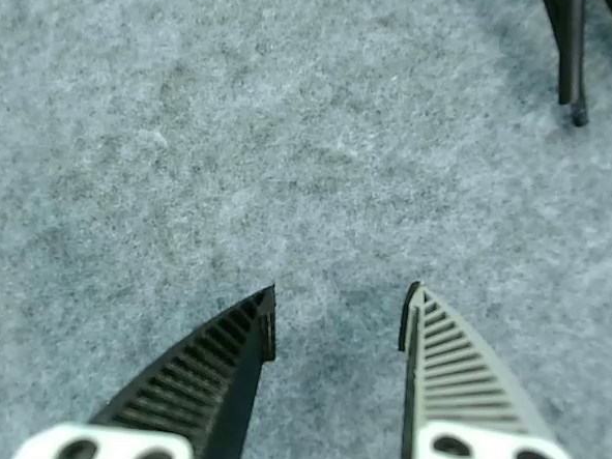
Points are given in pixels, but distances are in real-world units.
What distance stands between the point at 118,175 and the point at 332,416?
0.320 ft

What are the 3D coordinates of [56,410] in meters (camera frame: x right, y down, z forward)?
(-0.080, 0.058, 0.148)

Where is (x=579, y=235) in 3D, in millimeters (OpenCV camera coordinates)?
(69, 2, 120)

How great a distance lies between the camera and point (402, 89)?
13.0 centimetres

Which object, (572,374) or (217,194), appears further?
(217,194)

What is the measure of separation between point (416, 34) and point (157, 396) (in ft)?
0.366

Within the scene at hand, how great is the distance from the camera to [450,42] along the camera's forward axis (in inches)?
5.05

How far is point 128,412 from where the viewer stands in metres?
0.083

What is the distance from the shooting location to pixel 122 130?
14.7 centimetres

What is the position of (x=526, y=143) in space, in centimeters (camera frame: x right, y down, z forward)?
(5.7, -2.2, 12.3)

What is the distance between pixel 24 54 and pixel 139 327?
10.1cm

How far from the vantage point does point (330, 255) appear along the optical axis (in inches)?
5.22

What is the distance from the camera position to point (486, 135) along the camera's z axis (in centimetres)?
12.6

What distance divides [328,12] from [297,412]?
0.375 ft

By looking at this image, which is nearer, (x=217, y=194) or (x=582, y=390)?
(x=582, y=390)

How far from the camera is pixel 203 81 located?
14.2cm

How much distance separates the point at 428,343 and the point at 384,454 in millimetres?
45

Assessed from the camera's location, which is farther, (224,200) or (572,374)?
(224,200)

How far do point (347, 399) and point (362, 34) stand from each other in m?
0.102

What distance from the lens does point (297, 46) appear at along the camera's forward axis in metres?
0.137

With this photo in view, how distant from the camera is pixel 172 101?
0.473 ft
